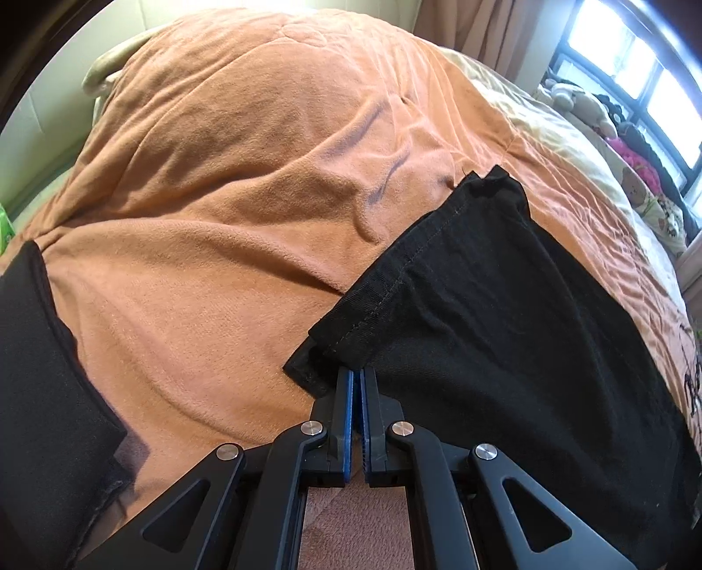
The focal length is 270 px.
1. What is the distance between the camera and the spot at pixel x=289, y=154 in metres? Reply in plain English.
The spot at pixel x=289, y=154 sits about 0.187 meters away.
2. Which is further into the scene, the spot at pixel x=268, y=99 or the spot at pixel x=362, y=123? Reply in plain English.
The more distant is the spot at pixel x=362, y=123.
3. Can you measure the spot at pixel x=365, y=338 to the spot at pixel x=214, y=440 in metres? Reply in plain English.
Around 0.098 meters.
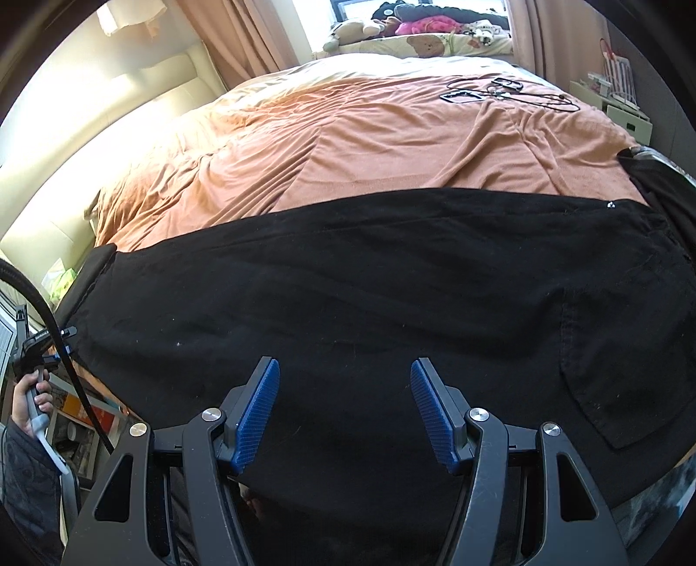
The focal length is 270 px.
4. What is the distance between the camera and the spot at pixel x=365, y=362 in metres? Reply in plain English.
The spot at pixel x=365, y=362 sits about 0.157 meters away.
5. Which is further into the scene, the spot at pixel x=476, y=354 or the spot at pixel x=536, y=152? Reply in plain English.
The more distant is the spot at pixel x=536, y=152.
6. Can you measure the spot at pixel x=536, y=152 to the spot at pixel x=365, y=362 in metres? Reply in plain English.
Around 0.342 meters.
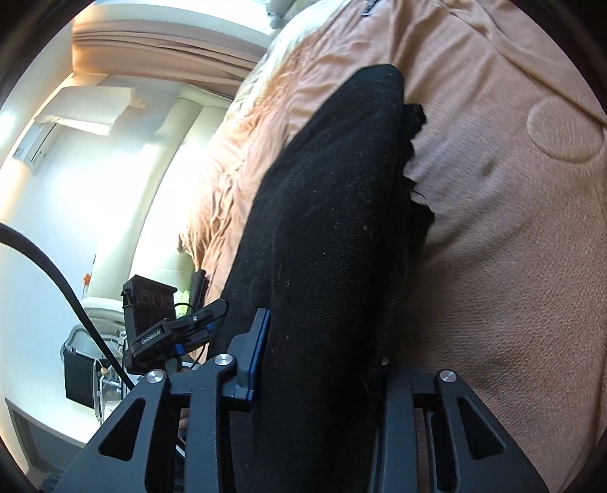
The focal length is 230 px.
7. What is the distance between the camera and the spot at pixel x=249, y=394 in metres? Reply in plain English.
The spot at pixel x=249, y=394 sits about 0.069 meters away.
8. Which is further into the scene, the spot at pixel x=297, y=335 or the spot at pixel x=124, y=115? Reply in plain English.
The more distant is the spot at pixel x=124, y=115.
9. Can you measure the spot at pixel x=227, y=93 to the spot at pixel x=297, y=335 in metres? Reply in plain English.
Around 1.779 meters.
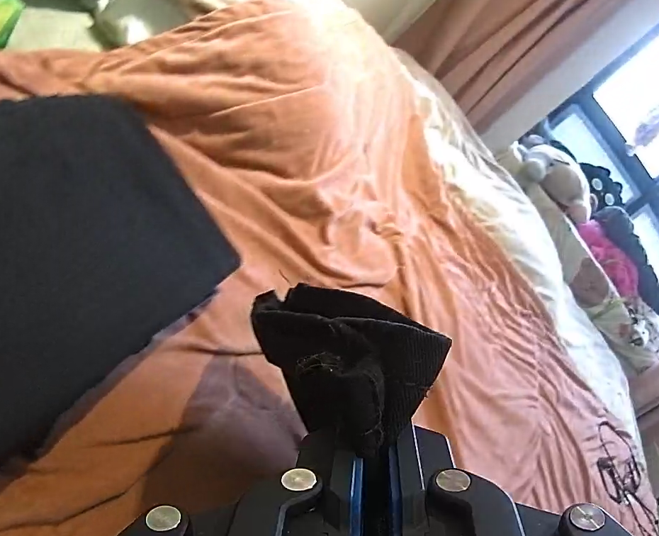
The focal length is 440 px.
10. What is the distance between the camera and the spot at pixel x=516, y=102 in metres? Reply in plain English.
The spot at pixel x=516, y=102 sits about 1.503 meters away.
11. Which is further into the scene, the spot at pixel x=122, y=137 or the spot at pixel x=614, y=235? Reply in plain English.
The more distant is the spot at pixel x=614, y=235.
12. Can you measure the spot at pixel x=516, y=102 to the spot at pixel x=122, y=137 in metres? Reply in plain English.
Around 1.562 meters.
